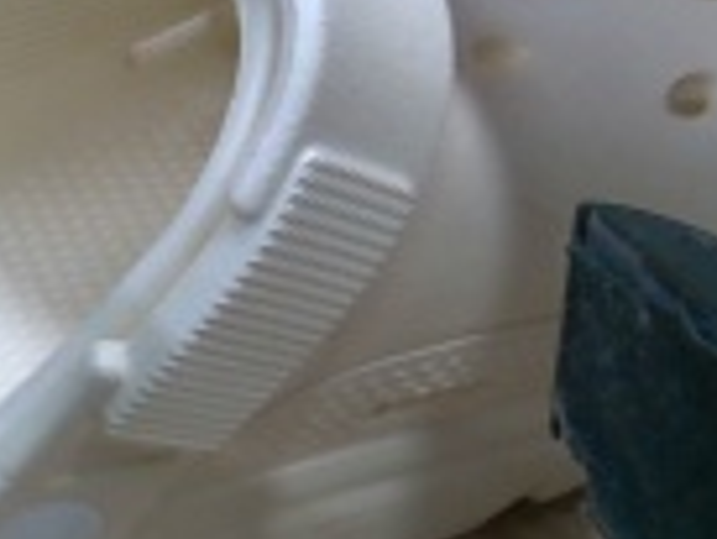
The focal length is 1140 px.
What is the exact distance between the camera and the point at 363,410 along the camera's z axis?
156 millimetres

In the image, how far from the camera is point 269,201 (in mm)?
104

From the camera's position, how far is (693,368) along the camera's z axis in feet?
0.29

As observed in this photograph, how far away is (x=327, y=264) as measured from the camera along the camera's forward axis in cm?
11.4

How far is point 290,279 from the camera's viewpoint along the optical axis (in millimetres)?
112

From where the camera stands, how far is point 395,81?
112 mm

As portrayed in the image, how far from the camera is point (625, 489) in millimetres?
97

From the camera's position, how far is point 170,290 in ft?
0.36

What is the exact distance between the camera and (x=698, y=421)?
87mm
